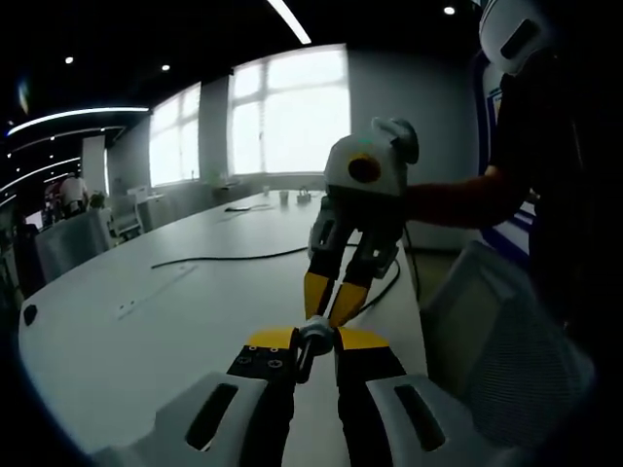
The distance between the lens and the surface at (x=413, y=130) is 0.160 metres.
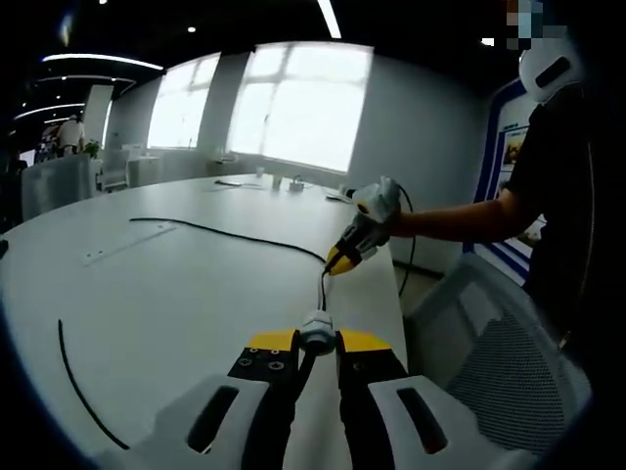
The distance between the lens and the surface at (x=309, y=97) is 2.181 metres.
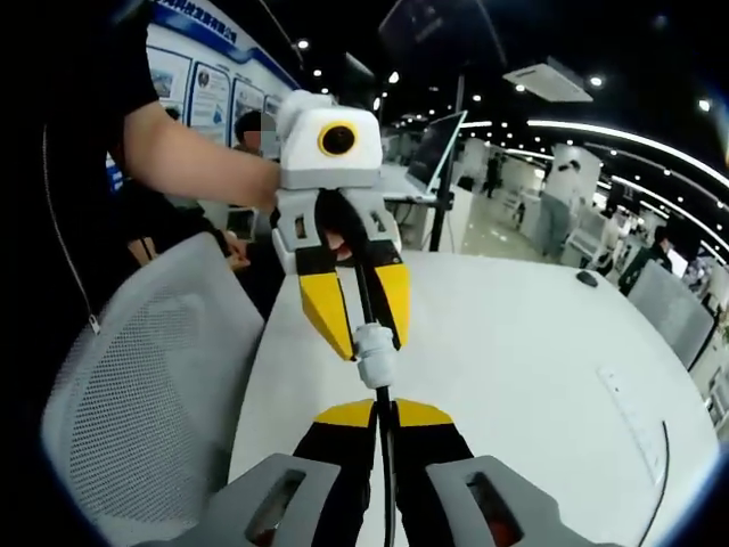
The distance between the lens and the surface at (x=515, y=205) is 4.060 metres.
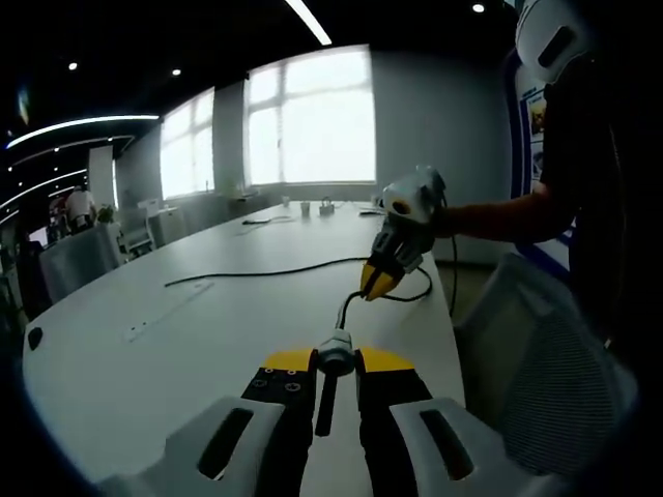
The distance between the lens and the surface at (x=262, y=180) is 2.767 metres.
